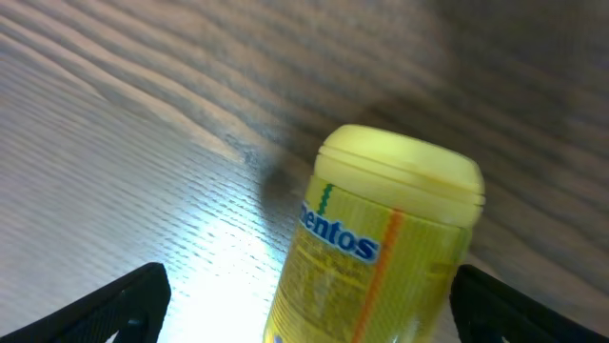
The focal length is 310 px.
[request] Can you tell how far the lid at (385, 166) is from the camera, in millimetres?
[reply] roughly 87 millimeters
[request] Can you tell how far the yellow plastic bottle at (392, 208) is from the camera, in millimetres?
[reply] roughly 85 millimeters
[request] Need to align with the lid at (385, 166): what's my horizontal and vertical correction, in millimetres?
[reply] right by 23 millimeters, up by 35 millimeters
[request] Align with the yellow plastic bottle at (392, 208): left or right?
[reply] right
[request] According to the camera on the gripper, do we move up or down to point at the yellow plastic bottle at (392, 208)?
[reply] up
